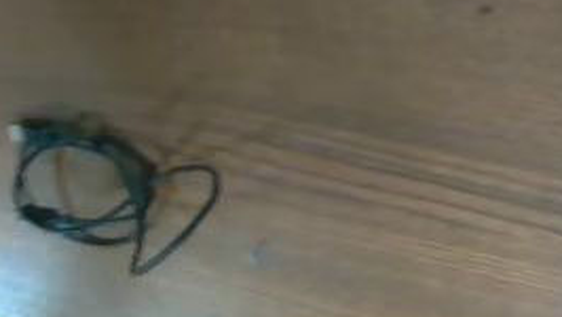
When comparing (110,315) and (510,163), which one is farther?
(110,315)

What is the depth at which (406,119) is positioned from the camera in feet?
1.221

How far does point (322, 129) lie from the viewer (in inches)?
15.36

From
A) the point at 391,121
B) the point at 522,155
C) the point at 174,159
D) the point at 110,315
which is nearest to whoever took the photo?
the point at 522,155

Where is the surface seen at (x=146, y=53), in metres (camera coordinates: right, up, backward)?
(-0.083, 0.064, -0.430)

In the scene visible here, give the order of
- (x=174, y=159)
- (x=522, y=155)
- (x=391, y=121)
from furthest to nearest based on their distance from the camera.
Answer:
(x=174, y=159) > (x=391, y=121) > (x=522, y=155)

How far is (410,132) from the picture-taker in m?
0.372

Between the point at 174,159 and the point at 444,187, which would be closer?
the point at 444,187

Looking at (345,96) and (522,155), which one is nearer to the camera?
(522,155)

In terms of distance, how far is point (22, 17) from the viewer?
0.464 metres

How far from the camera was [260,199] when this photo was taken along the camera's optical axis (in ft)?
1.338

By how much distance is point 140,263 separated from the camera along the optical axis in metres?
0.444

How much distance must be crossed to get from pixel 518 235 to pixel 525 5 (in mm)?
116

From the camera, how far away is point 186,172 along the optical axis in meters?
0.425

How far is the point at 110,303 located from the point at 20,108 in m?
0.146

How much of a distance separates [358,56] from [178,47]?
112 mm

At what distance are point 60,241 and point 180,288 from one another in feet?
0.319

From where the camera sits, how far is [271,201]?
40.6 cm

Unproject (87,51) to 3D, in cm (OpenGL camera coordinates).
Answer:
(-12.4, 6.8, -44.6)

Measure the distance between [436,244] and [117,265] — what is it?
8.28 inches

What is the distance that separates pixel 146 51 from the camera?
430 mm

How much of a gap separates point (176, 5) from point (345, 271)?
0.188 metres

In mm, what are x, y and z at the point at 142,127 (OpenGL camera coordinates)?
(-87, 19, -435)
